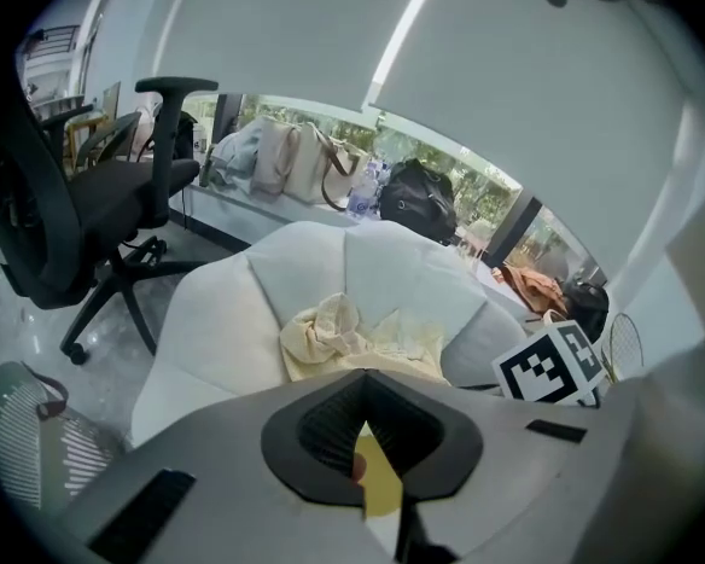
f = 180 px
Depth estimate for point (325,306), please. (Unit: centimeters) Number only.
36.8
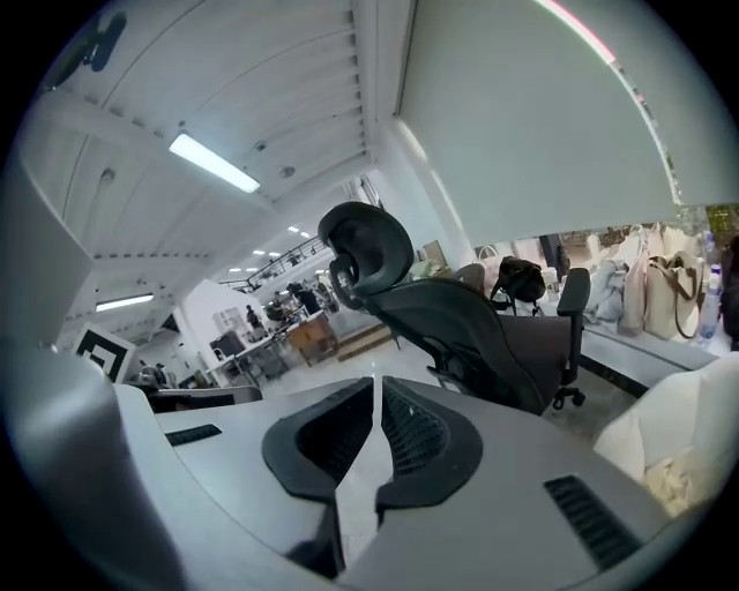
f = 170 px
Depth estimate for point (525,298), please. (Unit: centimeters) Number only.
94.7
